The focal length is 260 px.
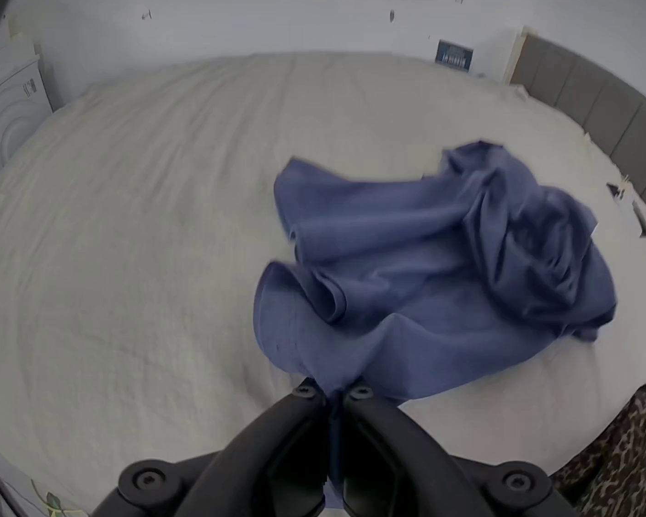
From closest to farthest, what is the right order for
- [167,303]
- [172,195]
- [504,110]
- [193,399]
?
[193,399] → [167,303] → [172,195] → [504,110]

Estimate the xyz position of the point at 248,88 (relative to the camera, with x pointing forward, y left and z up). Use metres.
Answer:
(0.424, 0.148, 0.332)

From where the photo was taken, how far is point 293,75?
483 millimetres

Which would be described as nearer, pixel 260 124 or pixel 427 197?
pixel 427 197

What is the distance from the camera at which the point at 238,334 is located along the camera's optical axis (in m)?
0.163

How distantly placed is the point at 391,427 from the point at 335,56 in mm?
935

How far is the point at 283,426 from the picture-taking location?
0.226ft

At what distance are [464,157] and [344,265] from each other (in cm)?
23.2

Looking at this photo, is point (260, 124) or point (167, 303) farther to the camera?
point (260, 124)

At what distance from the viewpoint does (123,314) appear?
162 mm

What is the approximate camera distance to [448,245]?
199mm

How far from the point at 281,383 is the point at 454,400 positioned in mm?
117

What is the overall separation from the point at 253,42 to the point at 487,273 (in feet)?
3.664

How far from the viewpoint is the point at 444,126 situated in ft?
1.208

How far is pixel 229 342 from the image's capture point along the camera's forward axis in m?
0.159

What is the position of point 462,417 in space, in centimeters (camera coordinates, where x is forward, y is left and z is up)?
(13.6, -9.3, -10.7)

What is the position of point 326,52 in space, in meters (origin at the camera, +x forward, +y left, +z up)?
(0.738, -0.005, 0.737)

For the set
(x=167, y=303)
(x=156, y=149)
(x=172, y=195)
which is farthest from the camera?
(x=156, y=149)

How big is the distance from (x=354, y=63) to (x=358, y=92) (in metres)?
0.306

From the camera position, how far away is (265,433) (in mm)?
65

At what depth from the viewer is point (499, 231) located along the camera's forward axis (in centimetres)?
18.1

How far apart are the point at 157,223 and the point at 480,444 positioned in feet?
1.053

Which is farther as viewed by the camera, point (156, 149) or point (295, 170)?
point (156, 149)
